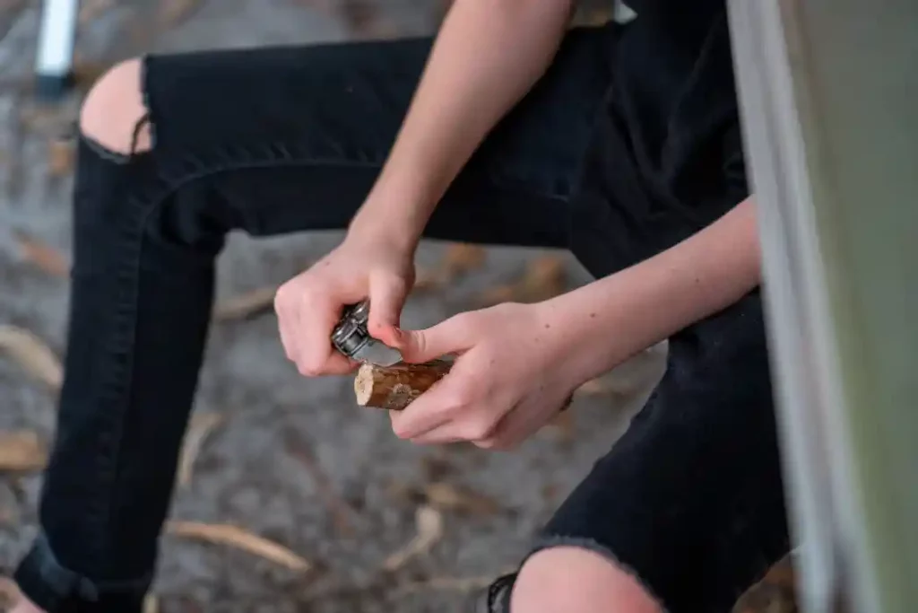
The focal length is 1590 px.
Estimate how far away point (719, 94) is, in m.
1.048
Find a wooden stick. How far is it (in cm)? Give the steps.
Pixel: (396, 383)
Opposite edges: (354, 393), (449, 371)
Size in the image = √((449 - 354)² + (393 - 371)²) = 98 px
Actual size ≈ 6.0 cm
Distance from the camera = focal length × actual size / size in the image = 1590 × 6.0 / 98 = 97.3 cm
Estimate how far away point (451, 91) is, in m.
1.107
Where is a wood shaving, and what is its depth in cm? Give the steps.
Pixel: (239, 541)
Opposite edges: (169, 521), (311, 564)
Size in the image = √((311 - 169)² + (564 - 521)²) = 148 px
Actual size ≈ 13.2 cm
Distance from the camera = focal length × actual size / size in the image = 1590 × 13.2 / 148 = 141.8 cm
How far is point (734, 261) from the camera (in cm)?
100.6
